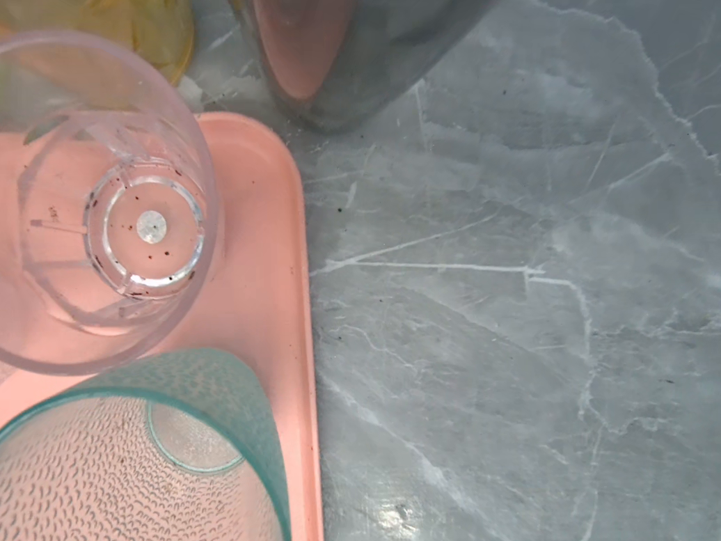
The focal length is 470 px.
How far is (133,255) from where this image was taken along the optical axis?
0.201 m

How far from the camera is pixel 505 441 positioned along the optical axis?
0.760ft

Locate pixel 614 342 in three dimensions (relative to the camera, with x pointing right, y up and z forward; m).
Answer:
(0.116, -0.033, 0.239)

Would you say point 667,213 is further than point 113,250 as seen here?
Yes

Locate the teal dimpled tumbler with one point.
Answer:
(102, 523)

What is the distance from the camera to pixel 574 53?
234 millimetres

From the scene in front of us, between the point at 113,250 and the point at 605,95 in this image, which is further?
the point at 605,95

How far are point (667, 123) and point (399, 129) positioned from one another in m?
0.119

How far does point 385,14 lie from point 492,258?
157 millimetres

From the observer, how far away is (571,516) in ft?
0.777

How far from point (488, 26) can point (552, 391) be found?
0.157 meters

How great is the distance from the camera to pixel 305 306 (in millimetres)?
203

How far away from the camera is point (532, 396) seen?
233 millimetres

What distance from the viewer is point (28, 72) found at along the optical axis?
0.120m

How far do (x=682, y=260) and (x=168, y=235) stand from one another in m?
0.235

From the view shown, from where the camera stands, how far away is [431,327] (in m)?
0.225

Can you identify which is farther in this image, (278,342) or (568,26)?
(568,26)

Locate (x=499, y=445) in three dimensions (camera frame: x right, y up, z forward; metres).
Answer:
(0.064, -0.079, 0.231)
